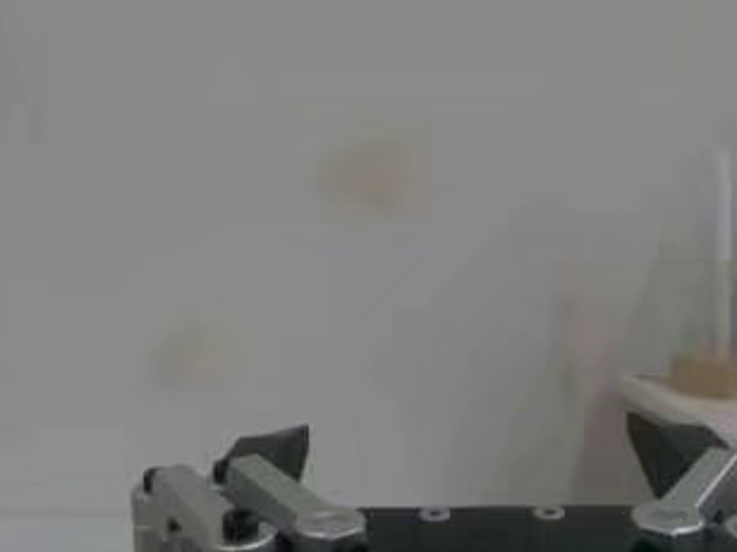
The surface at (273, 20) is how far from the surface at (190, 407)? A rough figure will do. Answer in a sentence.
It comes to 0.35m.
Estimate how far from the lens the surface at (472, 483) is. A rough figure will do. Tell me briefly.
About 0.77m from the camera.
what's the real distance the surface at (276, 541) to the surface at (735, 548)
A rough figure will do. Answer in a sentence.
It comes to 0.09m.
